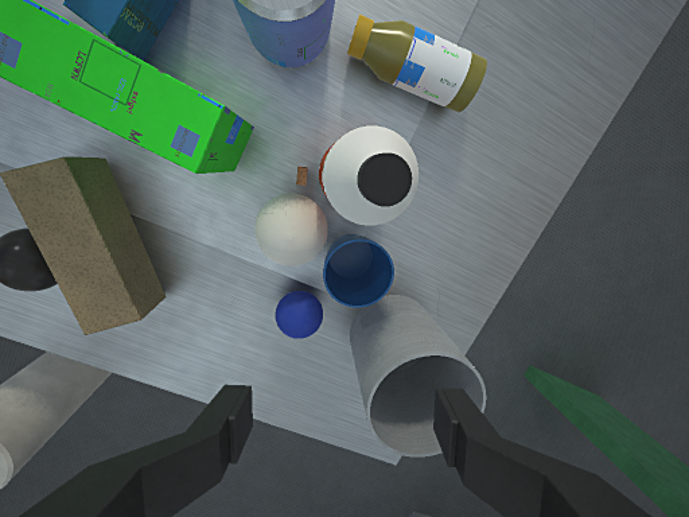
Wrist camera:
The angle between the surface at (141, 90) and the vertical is 90 deg.
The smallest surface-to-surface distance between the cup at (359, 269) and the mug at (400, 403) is 1.0 inches.
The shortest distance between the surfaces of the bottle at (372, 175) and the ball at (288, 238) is 0.4 inches.
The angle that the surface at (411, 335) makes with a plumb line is 0 deg.
